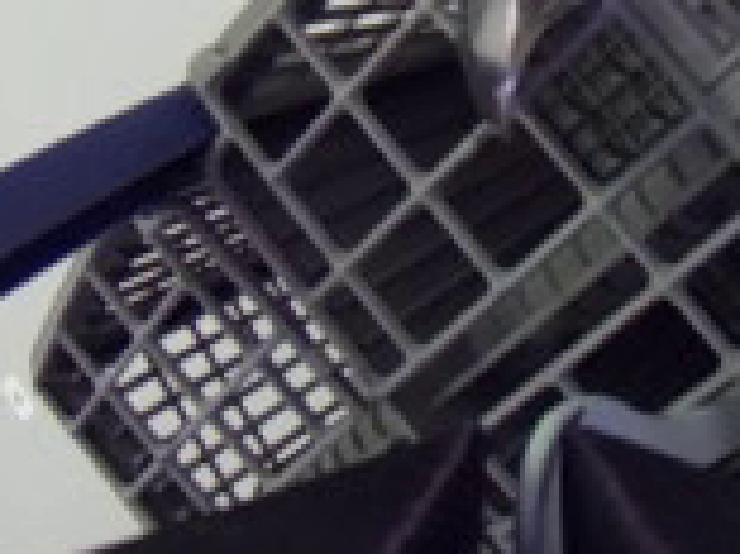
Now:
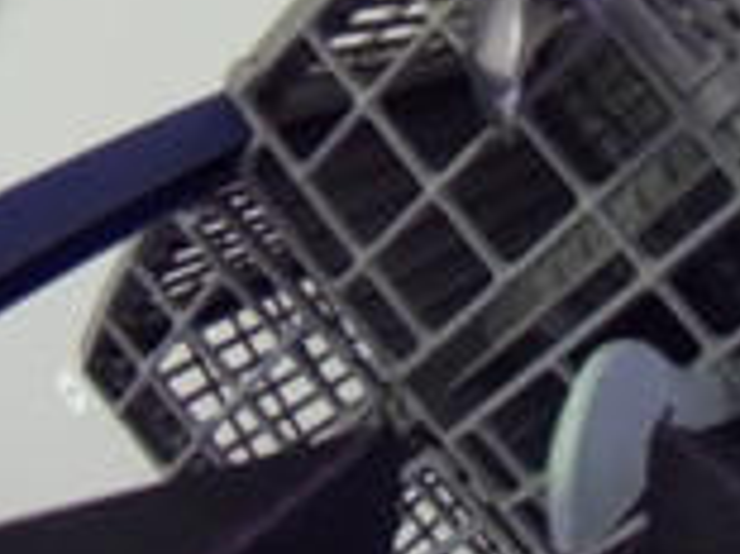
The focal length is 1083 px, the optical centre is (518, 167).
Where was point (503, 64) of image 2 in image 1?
[497, 52]
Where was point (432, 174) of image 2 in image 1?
[419, 172]
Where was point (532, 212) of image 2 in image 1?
[513, 210]
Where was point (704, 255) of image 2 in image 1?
[719, 258]
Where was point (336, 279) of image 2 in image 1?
[311, 287]
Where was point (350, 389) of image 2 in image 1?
[320, 398]
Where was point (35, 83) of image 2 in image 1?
out of view
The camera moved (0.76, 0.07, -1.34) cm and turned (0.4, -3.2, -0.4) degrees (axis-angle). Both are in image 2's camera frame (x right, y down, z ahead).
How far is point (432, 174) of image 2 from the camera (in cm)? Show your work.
Match in image 1: (419, 172)
Lens distortion: small
With the camera's turn undone = (419, 172) rotated by (-0.4, 3.2, 0.4) degrees = (480, 179)
Shift in x = 480 − 432 = 48 px
Pixels from centre = 480 − 518 = -38 px
Depth = (focal length × move right − pixels from centre × move ahead) ÷ shift = (1083 × 0.76 − (-38) × (-1.34)) ÷ 48 = (823.08 − 50.92) ÷ 48 = 772.16 ÷ 48 = 16.1 cm
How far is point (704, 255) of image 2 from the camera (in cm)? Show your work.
Match in image 1: (719, 258)
Lens distortion: small
With the camera's turn undone = (719, 258) rotated by (-0.4, 3.2, 0.4) degrees = (782, 268)
Shift in x = 782 − 704 = 78 px
Pixels from centre = 782 − 518 = 264 px
Depth = (focal length × move right − pixels from centre × move ahead) ÷ shift = (1083 × 0.76 − 264 × (-1.34)) ÷ 78 = (823.08 − (-353.76)) ÷ 78 = 1176.84 ÷ 78 = 15.1 cm
